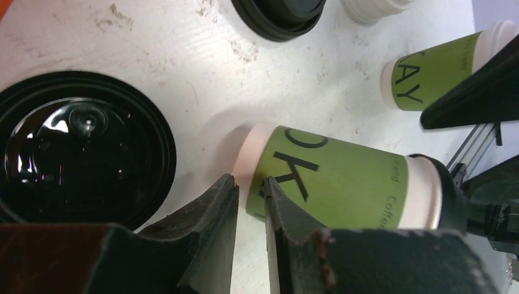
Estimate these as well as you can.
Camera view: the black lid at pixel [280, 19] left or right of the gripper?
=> right
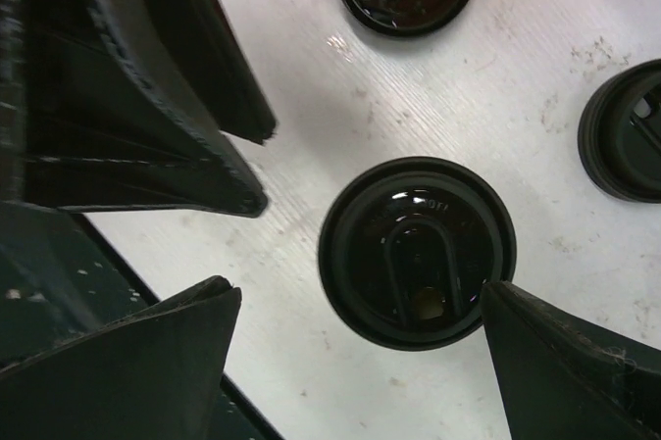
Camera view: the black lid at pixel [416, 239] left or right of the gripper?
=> right
